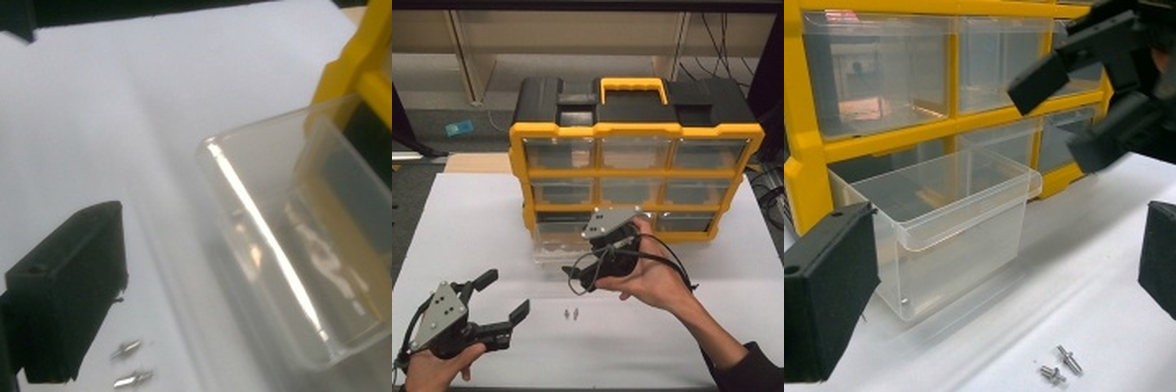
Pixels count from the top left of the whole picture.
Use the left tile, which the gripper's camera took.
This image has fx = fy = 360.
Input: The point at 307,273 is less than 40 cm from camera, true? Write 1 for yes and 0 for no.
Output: 1
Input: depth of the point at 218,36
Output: The point at 218,36 sits about 40.6 cm away.
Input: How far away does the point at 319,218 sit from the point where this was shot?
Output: Depth: 25.2 cm.
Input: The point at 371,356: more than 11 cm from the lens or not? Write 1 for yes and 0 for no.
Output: 1
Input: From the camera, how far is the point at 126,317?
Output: Depth: 23.0 cm.
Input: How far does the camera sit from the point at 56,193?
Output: Close to 28.1 cm.
